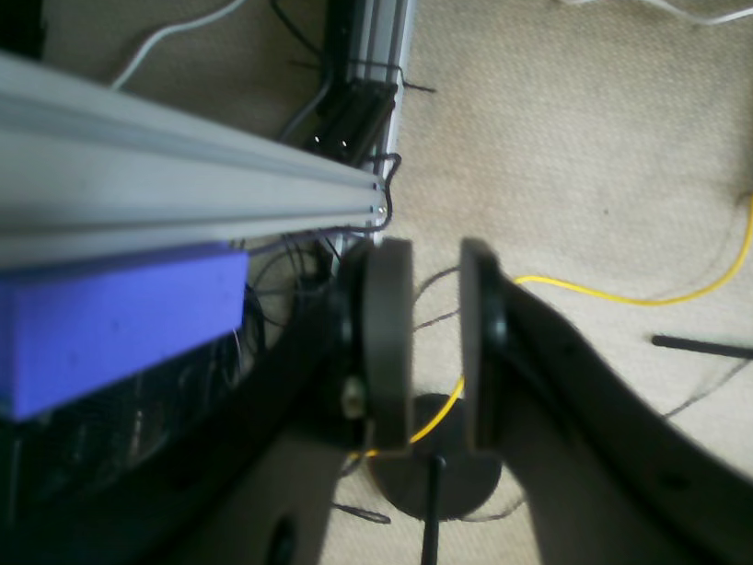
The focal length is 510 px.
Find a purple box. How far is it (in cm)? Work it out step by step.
Position in the image: (45, 328)
Edges: (40, 270), (57, 405)
Span in the image = √((57 − 40)² + (405 − 270)²) = 136 px
Physical span ≈ 4.1 cm
Distance = focal length × physical span / span in the image = 510 × 4.1 / 136 = 15.4 cm
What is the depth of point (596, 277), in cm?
75.2
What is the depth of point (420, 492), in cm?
80.6
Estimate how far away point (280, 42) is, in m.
0.700
